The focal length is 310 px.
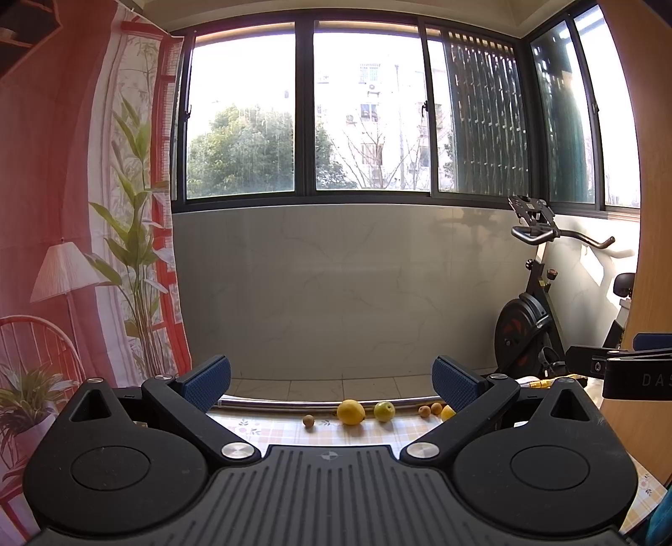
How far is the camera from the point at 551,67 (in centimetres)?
135.8

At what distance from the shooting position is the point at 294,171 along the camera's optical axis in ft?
5.52

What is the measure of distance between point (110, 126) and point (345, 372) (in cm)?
162.6

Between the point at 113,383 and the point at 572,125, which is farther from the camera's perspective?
the point at 572,125

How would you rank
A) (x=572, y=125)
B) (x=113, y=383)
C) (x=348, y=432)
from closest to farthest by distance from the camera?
(x=348, y=432), (x=113, y=383), (x=572, y=125)

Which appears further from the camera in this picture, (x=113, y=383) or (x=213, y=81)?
(x=213, y=81)

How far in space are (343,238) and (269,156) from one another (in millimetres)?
647

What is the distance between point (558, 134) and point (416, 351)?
5.637ft

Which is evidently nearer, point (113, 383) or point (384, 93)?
point (113, 383)

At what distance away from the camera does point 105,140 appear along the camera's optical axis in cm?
63.9

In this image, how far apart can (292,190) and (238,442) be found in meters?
1.75

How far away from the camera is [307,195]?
5.555 ft

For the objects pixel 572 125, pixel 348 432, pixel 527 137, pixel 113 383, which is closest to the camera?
pixel 348 432

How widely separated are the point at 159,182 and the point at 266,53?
4.074 feet

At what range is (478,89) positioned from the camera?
5.209 feet

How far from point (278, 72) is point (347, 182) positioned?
2.660 ft

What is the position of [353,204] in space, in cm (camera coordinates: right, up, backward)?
(11.6, 40.8, -156.7)

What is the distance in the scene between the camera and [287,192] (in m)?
1.70

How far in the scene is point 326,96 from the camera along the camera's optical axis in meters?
1.58

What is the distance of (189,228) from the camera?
1585 millimetres

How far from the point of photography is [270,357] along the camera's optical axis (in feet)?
5.70

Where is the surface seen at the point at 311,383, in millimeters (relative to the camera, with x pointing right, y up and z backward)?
(-107, -567, -1732)

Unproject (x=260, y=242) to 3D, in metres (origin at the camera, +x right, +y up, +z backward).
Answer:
(-0.366, 0.218, -1.604)
